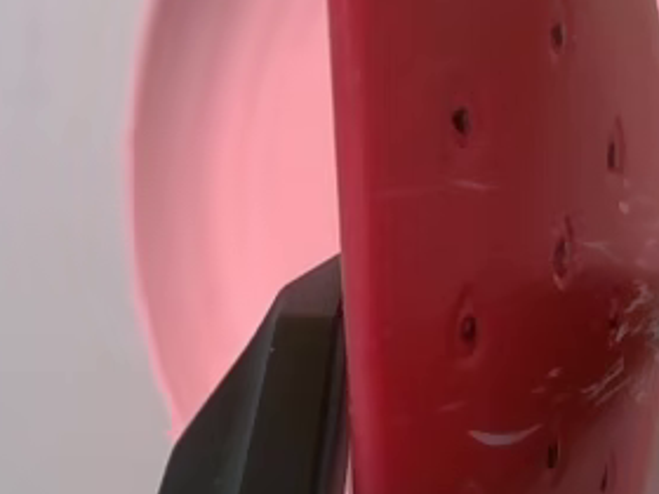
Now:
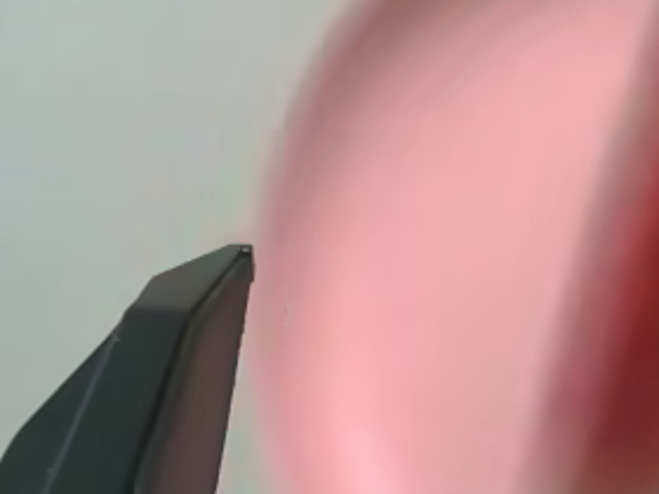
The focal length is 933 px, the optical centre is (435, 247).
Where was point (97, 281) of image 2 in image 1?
out of view
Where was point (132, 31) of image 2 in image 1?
out of view
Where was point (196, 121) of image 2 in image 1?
[60, 52]
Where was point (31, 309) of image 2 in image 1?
out of view
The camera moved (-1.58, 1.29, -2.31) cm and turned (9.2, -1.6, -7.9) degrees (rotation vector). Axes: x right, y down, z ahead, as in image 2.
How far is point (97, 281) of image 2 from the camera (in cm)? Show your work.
Match in image 1: out of view, so can't triangulate
Depth by eye ≈ 30.0 cm
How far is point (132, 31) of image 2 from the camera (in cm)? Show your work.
Match in image 1: out of view, so can't triangulate
Depth by eye ≈ 29.4 cm
